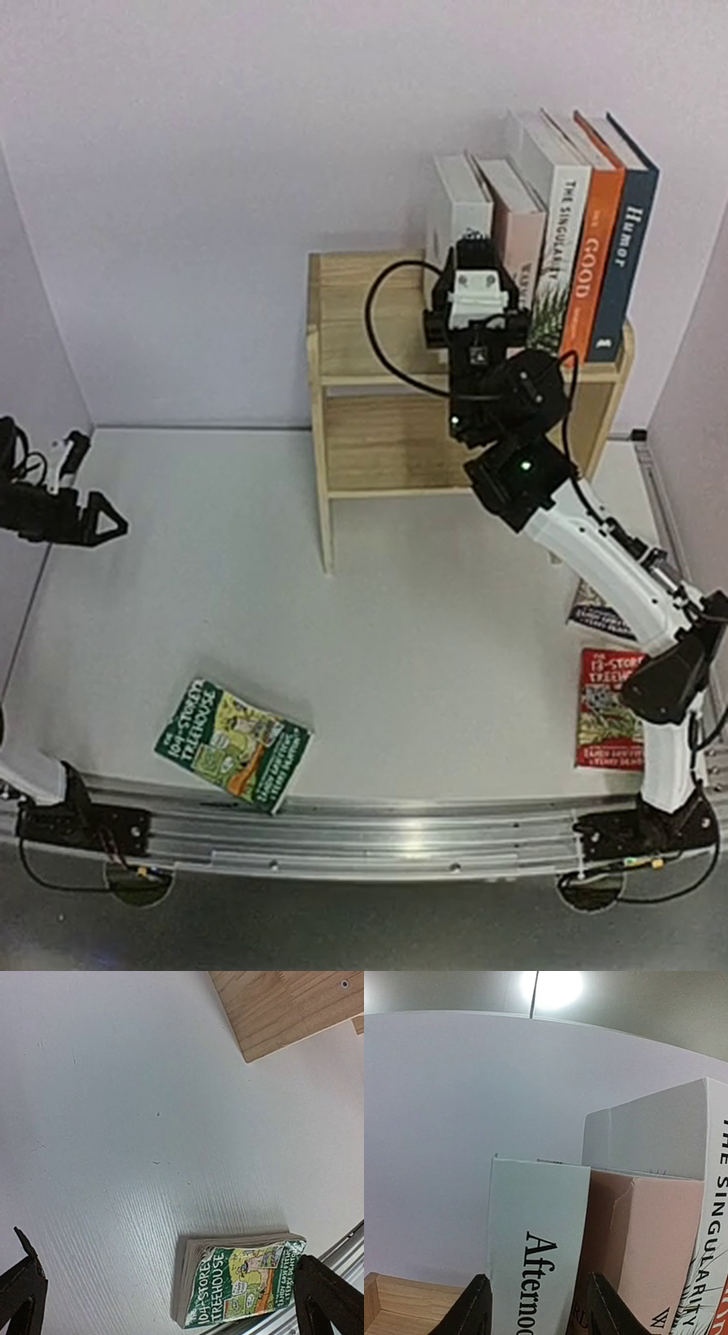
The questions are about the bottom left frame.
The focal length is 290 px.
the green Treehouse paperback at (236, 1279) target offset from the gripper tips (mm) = 89 right, 261 down, 177 forward
